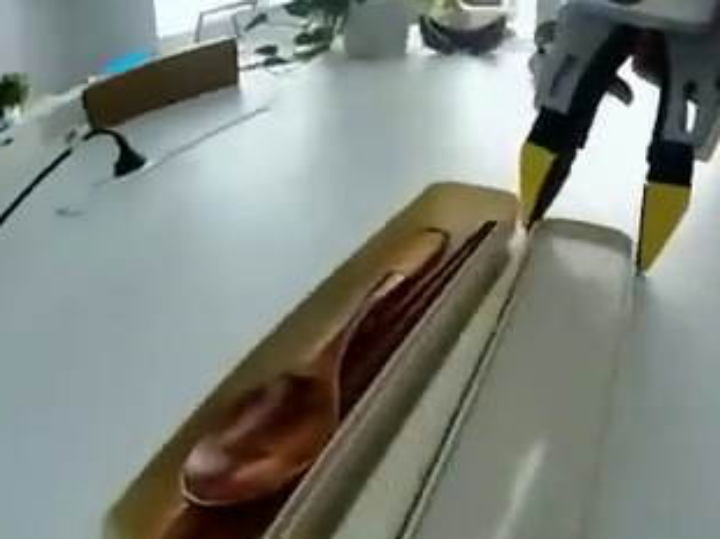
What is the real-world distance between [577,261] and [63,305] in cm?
30.6

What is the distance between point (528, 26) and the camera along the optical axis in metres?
1.204

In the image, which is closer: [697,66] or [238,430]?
[238,430]

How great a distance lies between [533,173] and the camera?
0.813 feet

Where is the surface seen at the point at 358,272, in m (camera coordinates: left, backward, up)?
(0.001, -0.211, -0.001)

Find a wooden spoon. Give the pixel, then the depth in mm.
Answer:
(300, 417), 143 mm

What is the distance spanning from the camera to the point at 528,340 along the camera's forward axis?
18.6 cm

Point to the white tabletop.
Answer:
[33, 347]

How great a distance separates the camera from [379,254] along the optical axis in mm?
225

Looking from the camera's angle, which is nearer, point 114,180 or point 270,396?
point 270,396

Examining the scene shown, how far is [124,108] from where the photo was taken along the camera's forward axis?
0.802 m

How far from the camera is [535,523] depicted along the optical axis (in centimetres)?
12.0

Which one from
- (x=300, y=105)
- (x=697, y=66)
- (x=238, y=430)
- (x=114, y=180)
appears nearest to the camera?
(x=238, y=430)

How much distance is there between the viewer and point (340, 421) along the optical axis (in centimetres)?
14.7

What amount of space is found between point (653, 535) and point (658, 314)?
113 millimetres

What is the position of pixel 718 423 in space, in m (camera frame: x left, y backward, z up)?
(-0.127, -0.135, -0.051)

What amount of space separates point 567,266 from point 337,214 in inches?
5.63

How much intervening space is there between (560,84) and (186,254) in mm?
234

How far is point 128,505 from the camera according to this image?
0.120m
